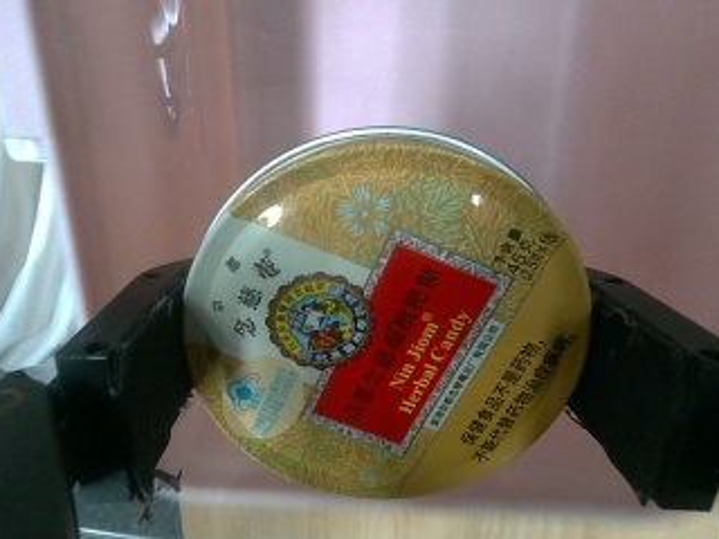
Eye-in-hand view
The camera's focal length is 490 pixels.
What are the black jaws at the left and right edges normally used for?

They are used for gripping and holding objects.

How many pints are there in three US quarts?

Six pints

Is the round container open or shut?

It is shut, with its lid on.

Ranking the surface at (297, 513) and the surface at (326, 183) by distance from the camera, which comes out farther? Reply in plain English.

Between the surface at (326, 183) and the surface at (297, 513), the one that lies farther from the camera is the surface at (297, 513).

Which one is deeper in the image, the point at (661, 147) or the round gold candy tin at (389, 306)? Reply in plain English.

Measured from the camera, the farther of the round gold candy tin at (389, 306) and the point at (661, 147) is the point at (661, 147).

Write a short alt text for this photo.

A round gold tin of Nin Jiom Herbal Candy sits between two black gripper jaws in front of a pinkish surface.

